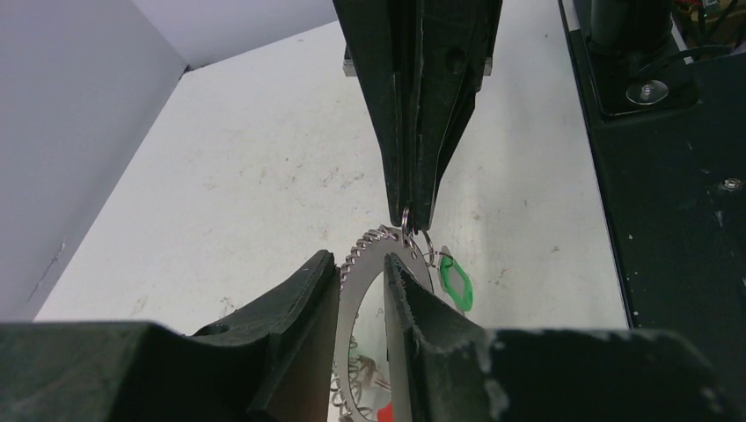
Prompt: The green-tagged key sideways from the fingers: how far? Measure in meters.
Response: Right: 0.048 m

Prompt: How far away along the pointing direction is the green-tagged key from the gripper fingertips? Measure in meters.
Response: 0.034 m

